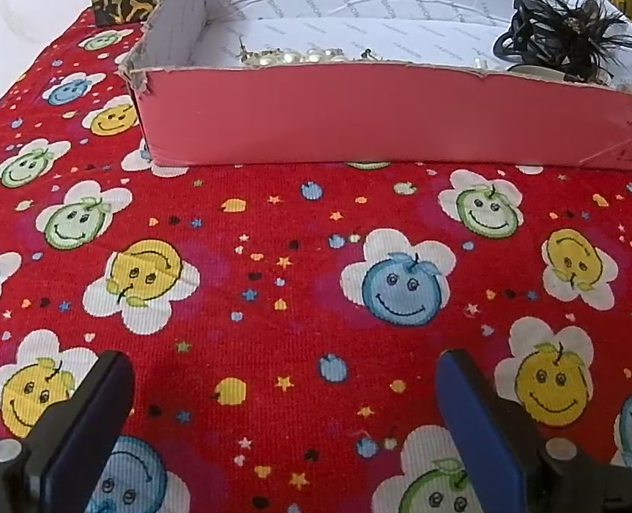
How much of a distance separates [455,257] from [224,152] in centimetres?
9.9

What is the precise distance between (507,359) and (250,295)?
0.281 ft

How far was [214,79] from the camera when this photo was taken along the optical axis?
14.8cm

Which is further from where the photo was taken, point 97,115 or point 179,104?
point 97,115

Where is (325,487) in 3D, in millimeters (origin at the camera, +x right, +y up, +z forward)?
(3, -61, 107)

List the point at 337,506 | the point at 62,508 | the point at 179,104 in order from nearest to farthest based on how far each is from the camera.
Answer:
1. the point at 62,508
2. the point at 337,506
3. the point at 179,104

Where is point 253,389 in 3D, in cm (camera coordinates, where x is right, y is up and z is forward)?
(-1.8, -3.8, 12.5)

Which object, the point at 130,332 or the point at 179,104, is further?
the point at 179,104

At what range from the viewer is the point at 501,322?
0.456ft

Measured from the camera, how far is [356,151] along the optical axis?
0.18 meters

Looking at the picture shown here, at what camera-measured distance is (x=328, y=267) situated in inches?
5.98

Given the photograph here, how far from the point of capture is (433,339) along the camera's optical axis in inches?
5.35

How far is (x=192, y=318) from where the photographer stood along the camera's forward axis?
138mm

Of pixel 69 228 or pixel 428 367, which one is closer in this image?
pixel 428 367

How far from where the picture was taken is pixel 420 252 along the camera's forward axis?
0.512 feet

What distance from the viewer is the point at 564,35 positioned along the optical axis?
0.21 meters

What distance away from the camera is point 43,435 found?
71 millimetres

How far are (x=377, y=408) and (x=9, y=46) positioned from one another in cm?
47.9

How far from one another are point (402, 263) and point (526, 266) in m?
0.05

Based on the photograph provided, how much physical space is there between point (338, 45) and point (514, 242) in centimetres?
16.2

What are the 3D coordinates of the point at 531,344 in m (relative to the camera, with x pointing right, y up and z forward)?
(0.071, -0.029, 0.134)

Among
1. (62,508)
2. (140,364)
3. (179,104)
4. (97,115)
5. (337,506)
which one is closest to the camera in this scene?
(62,508)

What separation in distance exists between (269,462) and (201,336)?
0.04 metres
